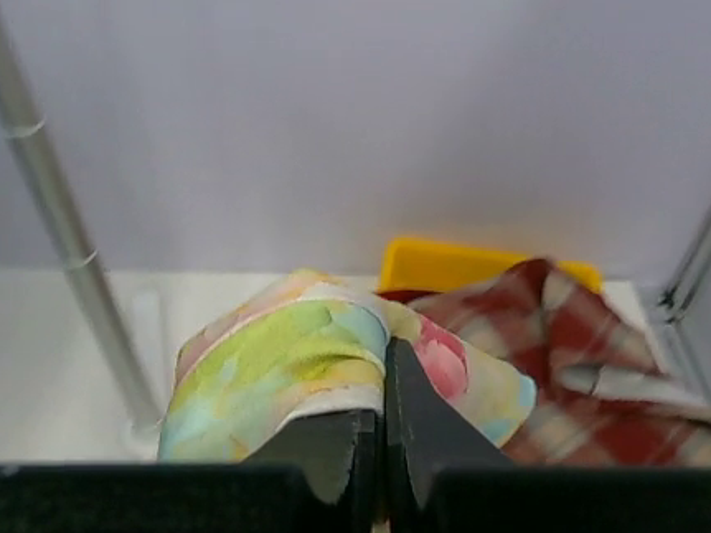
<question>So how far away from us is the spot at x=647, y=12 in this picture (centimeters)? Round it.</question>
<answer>Roughly 57cm.</answer>
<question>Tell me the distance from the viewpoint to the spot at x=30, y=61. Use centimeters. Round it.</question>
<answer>Roughly 61cm.</answer>
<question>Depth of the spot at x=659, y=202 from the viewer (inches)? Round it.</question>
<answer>Roughly 28in.</answer>
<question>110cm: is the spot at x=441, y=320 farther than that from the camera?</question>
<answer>No.</answer>
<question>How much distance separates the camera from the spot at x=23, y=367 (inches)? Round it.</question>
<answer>Roughly 27in.</answer>
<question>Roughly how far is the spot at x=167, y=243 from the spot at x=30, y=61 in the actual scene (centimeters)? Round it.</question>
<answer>Roughly 24cm.</answer>
